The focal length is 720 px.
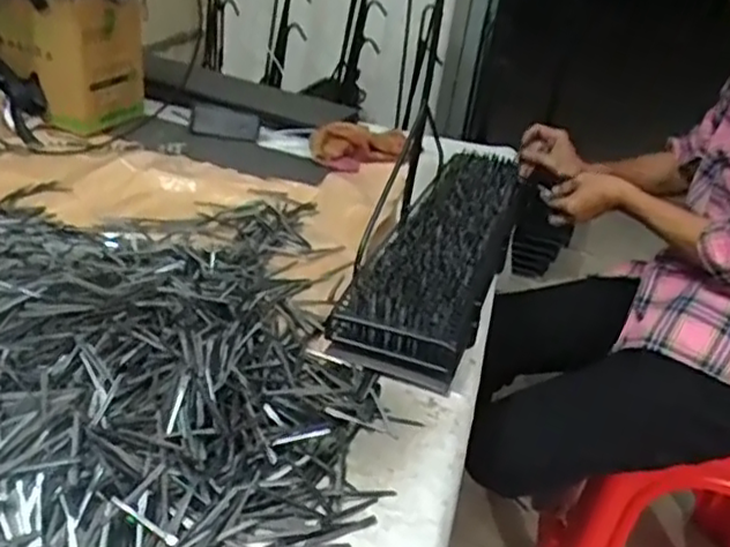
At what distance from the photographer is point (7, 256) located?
2.544 ft

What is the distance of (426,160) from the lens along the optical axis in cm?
137.2

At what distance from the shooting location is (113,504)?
0.550m

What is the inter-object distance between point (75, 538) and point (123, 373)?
165 mm

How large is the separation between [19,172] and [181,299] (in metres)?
0.542

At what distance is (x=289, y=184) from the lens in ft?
3.937

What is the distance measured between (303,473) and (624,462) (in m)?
0.562

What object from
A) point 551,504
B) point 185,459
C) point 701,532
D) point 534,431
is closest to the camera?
point 185,459

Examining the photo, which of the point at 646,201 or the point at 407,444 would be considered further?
the point at 646,201

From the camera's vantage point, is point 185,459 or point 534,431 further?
point 534,431

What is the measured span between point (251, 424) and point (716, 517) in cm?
123.8

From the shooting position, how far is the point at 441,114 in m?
2.150

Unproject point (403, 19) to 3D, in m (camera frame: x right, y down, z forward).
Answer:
(0.093, -0.610, 1.718)

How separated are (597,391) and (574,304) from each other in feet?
0.738

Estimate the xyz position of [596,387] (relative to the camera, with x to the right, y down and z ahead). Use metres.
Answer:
(0.331, 0.162, 1.025)

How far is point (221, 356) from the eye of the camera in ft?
2.345

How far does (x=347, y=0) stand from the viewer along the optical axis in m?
1.780

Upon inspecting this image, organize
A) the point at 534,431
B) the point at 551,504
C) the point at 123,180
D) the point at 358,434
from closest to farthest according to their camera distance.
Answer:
the point at 358,434
the point at 534,431
the point at 123,180
the point at 551,504

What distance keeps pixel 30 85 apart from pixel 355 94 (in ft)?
3.089

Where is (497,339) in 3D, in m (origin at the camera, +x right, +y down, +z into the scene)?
(0.230, 0.116, 1.251)

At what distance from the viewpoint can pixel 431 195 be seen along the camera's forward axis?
40.75 inches

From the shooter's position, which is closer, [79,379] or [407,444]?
[79,379]

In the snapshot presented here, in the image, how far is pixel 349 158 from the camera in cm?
130.6
